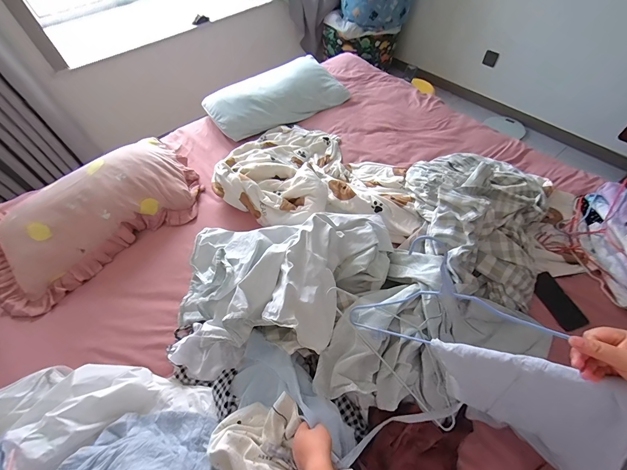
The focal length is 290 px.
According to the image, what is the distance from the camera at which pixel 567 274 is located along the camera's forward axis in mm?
882

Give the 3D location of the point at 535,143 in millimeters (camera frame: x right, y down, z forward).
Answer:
(1636, -672, 2178)

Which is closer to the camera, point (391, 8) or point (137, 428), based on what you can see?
point (137, 428)

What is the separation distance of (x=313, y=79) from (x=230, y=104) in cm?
45.5

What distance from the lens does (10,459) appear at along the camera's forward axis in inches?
23.50

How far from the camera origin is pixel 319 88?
4.925 ft

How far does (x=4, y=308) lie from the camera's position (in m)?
0.887

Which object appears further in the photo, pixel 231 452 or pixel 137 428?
pixel 137 428

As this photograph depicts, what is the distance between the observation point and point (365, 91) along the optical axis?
1544 mm

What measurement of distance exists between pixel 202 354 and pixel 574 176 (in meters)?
1.400

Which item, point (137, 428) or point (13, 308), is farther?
point (13, 308)

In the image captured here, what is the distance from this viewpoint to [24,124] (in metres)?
1.554

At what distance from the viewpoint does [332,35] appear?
2.392 m

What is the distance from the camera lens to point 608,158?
1.921 meters

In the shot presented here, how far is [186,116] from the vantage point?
219.4 cm

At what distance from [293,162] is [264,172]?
0.468 ft

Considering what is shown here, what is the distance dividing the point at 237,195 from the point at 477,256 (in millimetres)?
773

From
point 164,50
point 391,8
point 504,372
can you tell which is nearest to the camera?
point 504,372

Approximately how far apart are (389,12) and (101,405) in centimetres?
285.8

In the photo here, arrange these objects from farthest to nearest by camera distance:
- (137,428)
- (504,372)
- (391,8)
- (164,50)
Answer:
(391,8), (164,50), (137,428), (504,372)

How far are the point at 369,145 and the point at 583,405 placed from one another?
3.586 ft

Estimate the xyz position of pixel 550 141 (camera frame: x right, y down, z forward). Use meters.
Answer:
(1.694, -0.665, 2.105)

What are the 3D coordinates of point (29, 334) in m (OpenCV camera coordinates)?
(-0.824, 0.288, 0.852)
